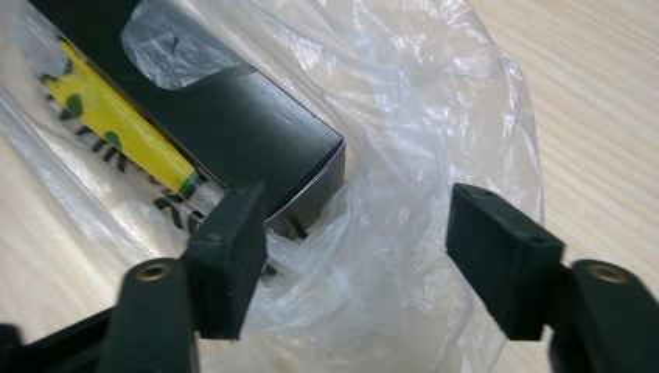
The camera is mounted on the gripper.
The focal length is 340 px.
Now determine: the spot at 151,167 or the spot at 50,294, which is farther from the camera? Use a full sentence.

From the camera's viewpoint, the farther of the spot at 151,167 and the spot at 50,294 is the spot at 50,294.

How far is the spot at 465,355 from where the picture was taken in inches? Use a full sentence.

The spot at 465,355 lies at roughly 6.3 in from the camera.

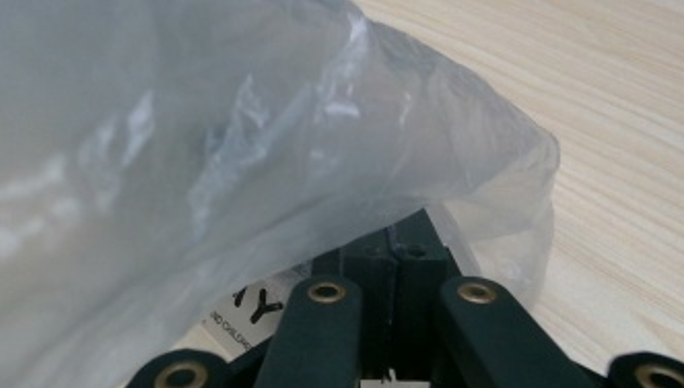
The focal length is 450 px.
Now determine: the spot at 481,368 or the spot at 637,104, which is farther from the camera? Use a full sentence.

From the camera's viewpoint, the farther of the spot at 481,368 and the spot at 637,104 is the spot at 637,104.

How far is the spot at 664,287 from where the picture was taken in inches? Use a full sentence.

The spot at 664,287 lies at roughly 7.8 in from the camera.

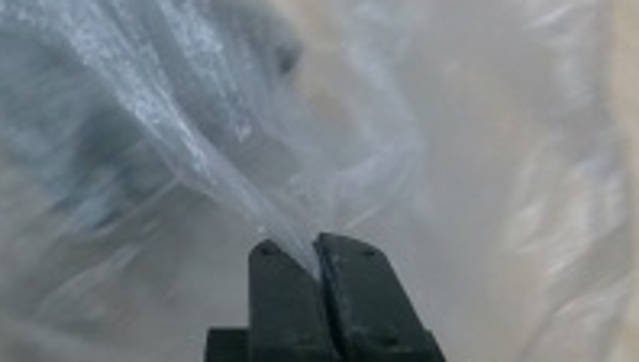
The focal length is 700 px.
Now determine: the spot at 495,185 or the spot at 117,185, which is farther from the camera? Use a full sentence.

From the camera's viewpoint, the farther of the spot at 495,185 and the spot at 117,185 is the spot at 495,185.

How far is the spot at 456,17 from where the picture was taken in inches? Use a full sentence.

The spot at 456,17 lies at roughly 7.9 in from the camera.

